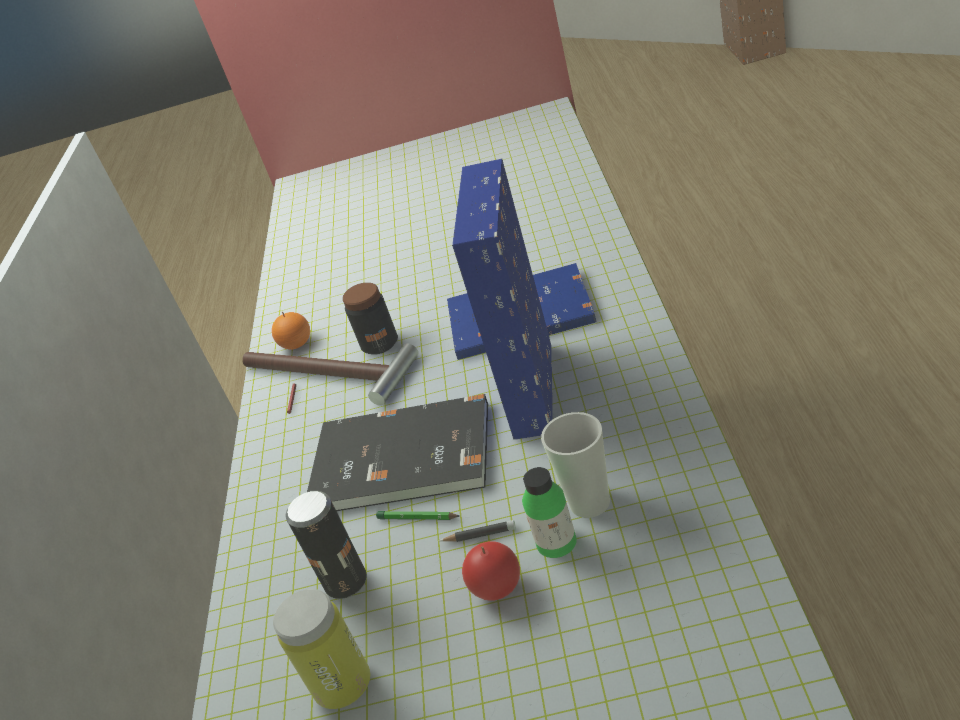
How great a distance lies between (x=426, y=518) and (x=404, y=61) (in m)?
1.15

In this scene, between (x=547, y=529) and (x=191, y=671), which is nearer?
(x=547, y=529)

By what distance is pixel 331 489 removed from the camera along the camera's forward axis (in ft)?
4.17

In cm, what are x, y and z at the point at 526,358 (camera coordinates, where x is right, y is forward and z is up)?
(5.7, 120.1, 0.2)

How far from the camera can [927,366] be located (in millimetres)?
2501

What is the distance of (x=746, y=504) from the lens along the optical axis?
1.10 metres

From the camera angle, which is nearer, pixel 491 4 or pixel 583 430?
pixel 583 430

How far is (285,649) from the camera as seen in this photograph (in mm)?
972

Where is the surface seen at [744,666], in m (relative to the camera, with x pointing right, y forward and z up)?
(0.256, 0.950, -0.297)

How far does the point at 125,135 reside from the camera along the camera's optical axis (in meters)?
5.43

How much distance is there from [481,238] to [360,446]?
1.234 ft

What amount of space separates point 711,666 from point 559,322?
0.60m

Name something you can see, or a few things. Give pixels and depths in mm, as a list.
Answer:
- book [403,453]: 1292 mm
- bottle [548,514]: 1071 mm

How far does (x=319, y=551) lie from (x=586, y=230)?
0.79 metres

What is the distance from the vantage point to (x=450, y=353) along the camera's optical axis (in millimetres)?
1473

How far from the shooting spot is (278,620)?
0.98 metres

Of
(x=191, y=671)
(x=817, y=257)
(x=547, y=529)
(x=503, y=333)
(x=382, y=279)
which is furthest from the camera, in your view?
(x=817, y=257)

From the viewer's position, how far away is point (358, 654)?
40.19 inches
